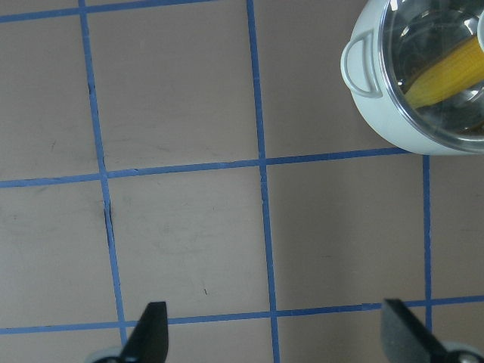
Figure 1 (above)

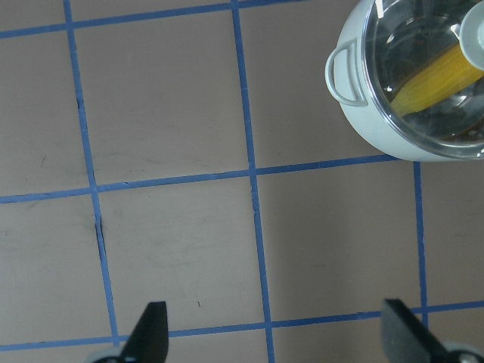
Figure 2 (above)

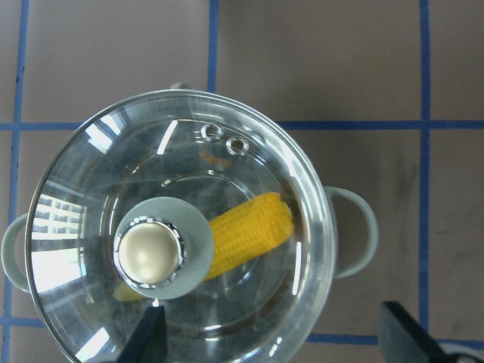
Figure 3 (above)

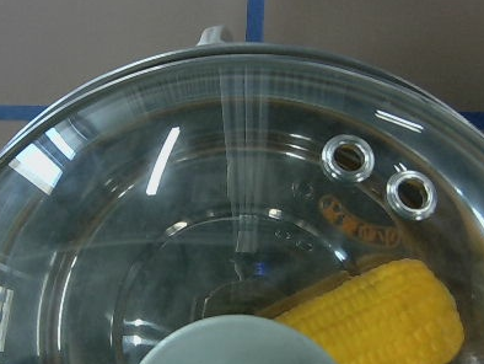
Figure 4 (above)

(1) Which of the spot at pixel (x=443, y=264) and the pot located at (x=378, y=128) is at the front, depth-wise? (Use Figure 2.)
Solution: Of the pot located at (x=378, y=128) and the spot at pixel (x=443, y=264), the one nearer the lens is the pot located at (x=378, y=128).
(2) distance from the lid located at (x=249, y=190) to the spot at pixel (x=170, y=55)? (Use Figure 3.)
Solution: Straight-line distance, the lid located at (x=249, y=190) to the spot at pixel (x=170, y=55): 19.3 cm.
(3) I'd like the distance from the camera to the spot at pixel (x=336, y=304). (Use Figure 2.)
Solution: The scene depth at the spot at pixel (x=336, y=304) is 53.3 cm.
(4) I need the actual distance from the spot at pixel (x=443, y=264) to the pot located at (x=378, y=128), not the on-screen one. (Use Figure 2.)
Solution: As the crow flies, the spot at pixel (x=443, y=264) to the pot located at (x=378, y=128) is 26.4 cm.
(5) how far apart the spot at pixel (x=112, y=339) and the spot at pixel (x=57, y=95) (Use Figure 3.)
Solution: distance from the spot at pixel (x=112, y=339) to the spot at pixel (x=57, y=95) is roughly 29.8 cm
